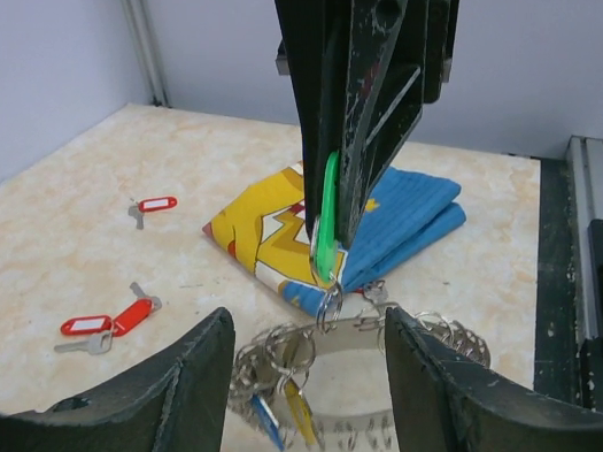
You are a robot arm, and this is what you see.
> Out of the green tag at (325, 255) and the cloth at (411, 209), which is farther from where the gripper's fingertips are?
cloth
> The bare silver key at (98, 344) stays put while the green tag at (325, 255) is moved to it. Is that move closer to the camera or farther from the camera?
farther
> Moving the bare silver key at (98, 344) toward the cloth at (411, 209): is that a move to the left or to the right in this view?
right
